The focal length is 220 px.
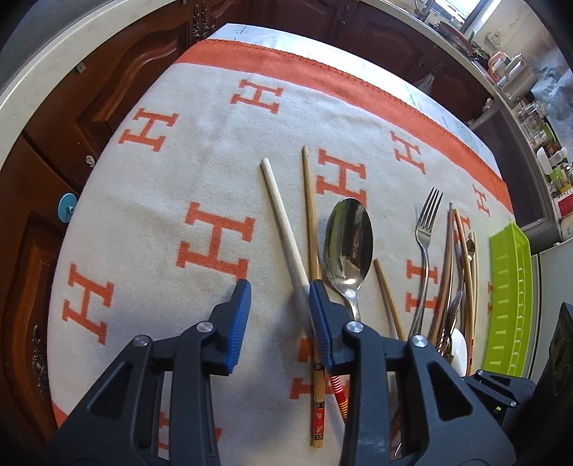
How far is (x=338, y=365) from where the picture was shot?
63 millimetres

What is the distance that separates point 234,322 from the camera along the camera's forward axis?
0.263 feet

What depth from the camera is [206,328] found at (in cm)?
7.3

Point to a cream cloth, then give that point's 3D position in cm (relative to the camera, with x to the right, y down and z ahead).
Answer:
(161,222), at (-7.8, -0.2, 13.0)

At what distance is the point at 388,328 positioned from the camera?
0.456ft

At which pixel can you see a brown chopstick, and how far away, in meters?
(310, 215), 0.152 meters

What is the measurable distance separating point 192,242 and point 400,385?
0.440 feet

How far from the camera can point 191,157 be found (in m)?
0.150

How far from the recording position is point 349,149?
0.185m

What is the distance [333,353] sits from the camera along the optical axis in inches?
2.65

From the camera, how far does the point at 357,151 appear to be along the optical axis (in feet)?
0.612

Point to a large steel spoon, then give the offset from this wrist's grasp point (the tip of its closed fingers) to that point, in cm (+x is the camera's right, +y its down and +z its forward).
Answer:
[347, 244], offset (4.2, -2.3, 0.2)

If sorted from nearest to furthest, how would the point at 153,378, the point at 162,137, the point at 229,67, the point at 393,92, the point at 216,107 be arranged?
the point at 153,378, the point at 162,137, the point at 216,107, the point at 229,67, the point at 393,92

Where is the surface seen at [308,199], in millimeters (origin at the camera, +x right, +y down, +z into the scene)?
(20, -18, 157)

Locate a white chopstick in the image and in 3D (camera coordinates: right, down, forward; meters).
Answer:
(283, 222), at (0.002, -0.002, 0.146)

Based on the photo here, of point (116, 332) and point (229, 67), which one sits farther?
point (229, 67)

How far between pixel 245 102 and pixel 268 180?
0.088 metres

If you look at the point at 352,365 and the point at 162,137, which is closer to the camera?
the point at 352,365

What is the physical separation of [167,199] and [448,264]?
0.249 m

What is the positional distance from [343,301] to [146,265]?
131 mm

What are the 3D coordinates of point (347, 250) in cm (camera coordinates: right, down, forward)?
(4.1, 1.5, 13.2)
